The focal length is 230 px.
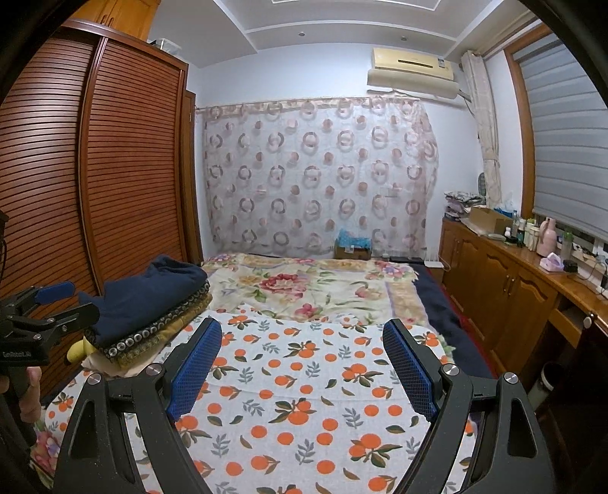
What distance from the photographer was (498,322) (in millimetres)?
1018

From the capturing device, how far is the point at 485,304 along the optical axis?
1.204 metres

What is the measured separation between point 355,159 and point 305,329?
1844mm

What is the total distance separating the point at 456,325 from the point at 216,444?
963 mm

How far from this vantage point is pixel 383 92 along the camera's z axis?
163.8 centimetres

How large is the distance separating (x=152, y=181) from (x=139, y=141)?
239 mm

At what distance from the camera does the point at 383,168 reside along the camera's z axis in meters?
1.892

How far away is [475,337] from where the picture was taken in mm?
1263

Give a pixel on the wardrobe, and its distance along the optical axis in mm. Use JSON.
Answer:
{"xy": [125, 151], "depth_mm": 774}

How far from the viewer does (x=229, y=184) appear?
7.038 ft

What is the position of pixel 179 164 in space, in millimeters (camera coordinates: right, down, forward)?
(-750, -583, 1202)

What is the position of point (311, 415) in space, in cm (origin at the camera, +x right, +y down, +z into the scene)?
(1.3, 21.9, 27.9)

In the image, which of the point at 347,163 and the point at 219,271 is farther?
the point at 347,163

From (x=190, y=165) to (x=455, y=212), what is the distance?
8.107 ft

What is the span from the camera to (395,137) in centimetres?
177.1

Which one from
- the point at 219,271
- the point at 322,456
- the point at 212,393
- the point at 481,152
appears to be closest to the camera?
the point at 322,456

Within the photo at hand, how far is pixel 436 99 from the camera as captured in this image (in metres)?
1.551

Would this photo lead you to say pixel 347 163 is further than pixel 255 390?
Yes
